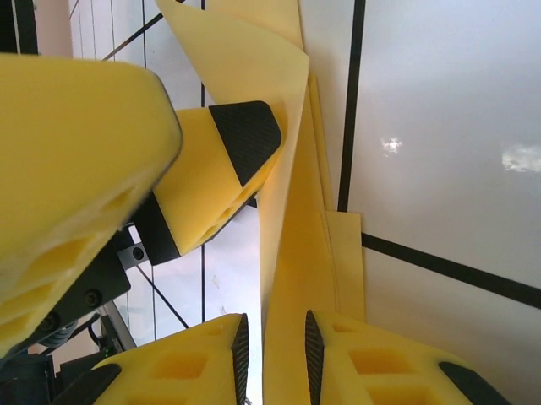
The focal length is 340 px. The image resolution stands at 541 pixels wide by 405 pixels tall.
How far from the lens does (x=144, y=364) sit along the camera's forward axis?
0.209ft

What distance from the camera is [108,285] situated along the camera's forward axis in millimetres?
121

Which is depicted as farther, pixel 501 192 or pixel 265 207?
pixel 265 207

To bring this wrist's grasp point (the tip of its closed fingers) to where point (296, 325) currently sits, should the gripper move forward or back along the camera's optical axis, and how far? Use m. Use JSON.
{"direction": "forward", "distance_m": 0.025}

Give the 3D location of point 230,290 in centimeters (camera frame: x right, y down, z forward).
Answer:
(-2.0, 4.3, 16.8)

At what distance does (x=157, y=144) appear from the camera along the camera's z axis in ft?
0.167

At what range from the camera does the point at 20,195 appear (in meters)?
0.043

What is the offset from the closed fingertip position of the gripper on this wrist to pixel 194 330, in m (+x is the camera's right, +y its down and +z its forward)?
(-0.020, -0.005, -0.015)

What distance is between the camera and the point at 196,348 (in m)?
0.070

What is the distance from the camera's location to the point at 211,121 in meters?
0.110

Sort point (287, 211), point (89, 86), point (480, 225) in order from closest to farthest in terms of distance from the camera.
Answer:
point (89, 86), point (480, 225), point (287, 211)

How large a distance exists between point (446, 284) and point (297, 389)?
0.230 ft

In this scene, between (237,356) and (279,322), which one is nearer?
(237,356)

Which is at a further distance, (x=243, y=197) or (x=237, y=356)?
(x=243, y=197)

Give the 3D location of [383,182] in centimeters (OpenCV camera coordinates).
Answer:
(3.0, -0.6, 9.0)

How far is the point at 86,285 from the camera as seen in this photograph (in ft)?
0.374

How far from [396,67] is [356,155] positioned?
0.025 m

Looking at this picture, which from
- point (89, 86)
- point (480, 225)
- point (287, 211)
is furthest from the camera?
point (287, 211)

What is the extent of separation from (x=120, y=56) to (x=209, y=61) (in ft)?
0.672

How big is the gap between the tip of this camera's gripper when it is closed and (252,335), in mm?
67

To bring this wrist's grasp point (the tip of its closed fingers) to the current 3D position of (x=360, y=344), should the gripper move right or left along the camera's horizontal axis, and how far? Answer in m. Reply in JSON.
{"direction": "right", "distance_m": 0.017}

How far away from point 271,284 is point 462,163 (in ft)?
0.253

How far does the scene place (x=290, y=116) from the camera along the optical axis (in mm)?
110

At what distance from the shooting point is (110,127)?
4.8 centimetres

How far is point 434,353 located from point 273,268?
6.6 centimetres

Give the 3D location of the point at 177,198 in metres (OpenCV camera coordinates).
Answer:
(-0.033, -0.003, 0.120)

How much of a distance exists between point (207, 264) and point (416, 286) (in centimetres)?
12.7
